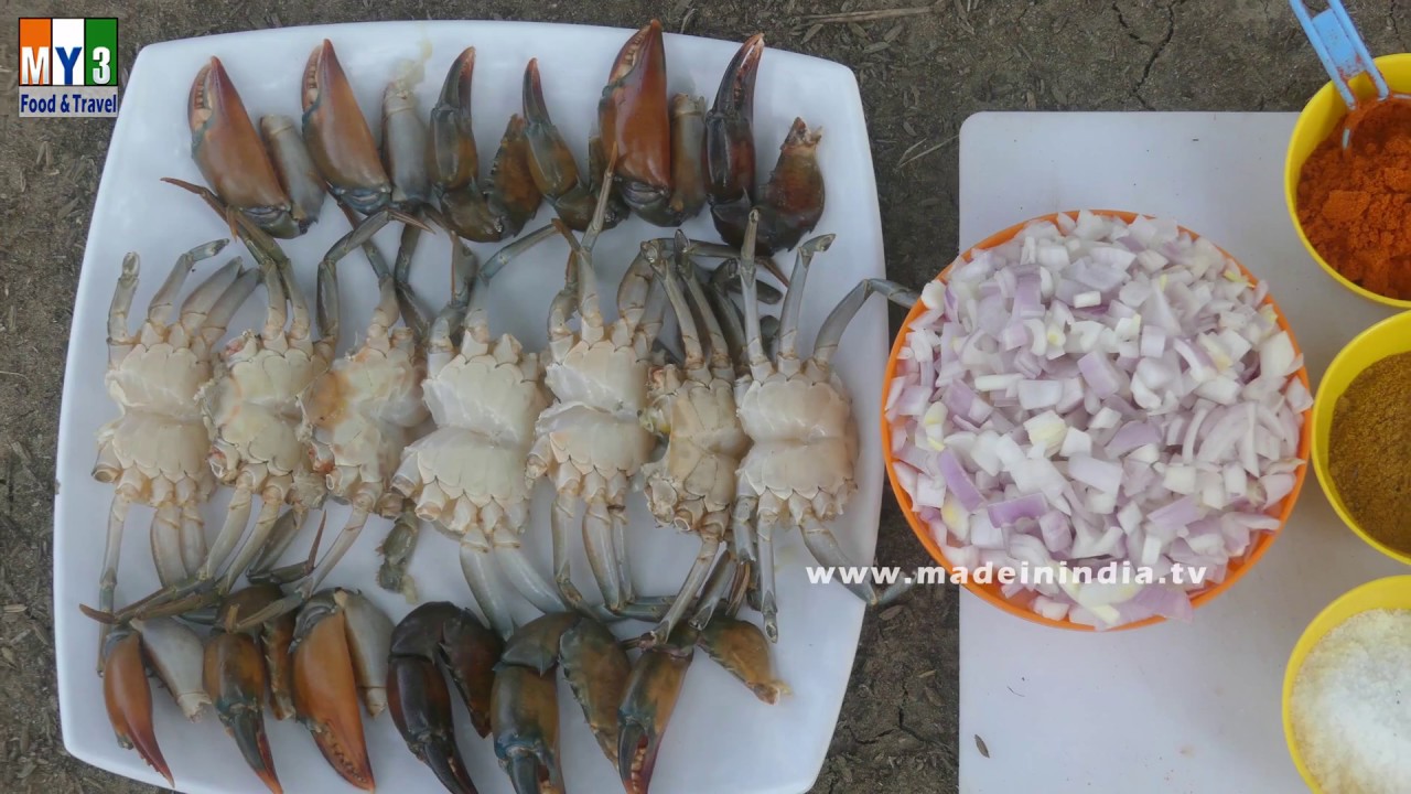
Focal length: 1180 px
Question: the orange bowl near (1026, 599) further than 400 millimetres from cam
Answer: Yes.

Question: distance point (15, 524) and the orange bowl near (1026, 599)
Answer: Roughly 548 millimetres.

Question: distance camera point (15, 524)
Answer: Roughly 661 millimetres.

